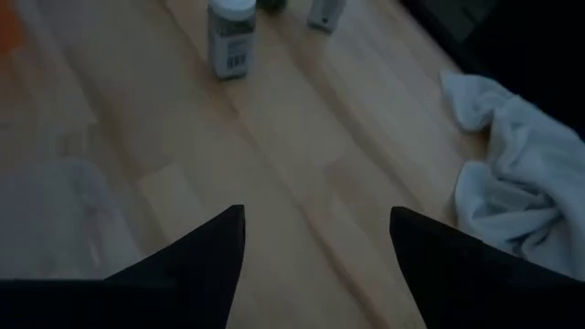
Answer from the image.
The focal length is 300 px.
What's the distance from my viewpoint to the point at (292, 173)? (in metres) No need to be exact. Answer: Roughly 0.35 m from the viewpoint.
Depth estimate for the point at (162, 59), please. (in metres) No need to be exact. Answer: Around 0.37 m.
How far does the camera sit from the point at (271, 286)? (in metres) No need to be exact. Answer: About 0.29 m.
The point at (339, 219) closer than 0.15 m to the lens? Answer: no
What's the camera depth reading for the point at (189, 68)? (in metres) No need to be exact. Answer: It's about 0.37 m away.
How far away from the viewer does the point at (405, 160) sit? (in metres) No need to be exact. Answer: Roughly 0.40 m from the viewpoint.
